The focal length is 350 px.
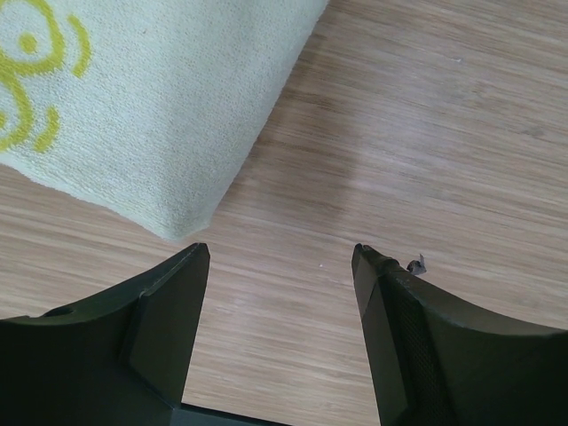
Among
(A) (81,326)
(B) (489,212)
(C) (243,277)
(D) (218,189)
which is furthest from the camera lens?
(C) (243,277)

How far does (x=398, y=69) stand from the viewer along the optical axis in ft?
0.50

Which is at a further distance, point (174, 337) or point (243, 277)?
point (243, 277)

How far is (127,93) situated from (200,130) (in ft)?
0.11

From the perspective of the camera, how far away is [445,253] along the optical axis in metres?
0.19

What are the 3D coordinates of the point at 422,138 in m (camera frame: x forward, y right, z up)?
(0.165, 0.065, 0.036)

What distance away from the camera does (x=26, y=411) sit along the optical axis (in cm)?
5.2

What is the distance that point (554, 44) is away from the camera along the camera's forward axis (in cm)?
14.6

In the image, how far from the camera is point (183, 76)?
5.41 inches

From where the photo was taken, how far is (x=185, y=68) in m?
0.14

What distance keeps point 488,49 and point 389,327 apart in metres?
0.13

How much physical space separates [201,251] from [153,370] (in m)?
0.06

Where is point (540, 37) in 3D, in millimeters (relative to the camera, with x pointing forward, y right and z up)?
(145, 107, 74)

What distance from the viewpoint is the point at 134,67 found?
0.14m

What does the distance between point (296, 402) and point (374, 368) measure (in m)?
0.15

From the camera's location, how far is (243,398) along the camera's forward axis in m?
0.25

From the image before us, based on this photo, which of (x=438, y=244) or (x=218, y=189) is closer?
(x=218, y=189)
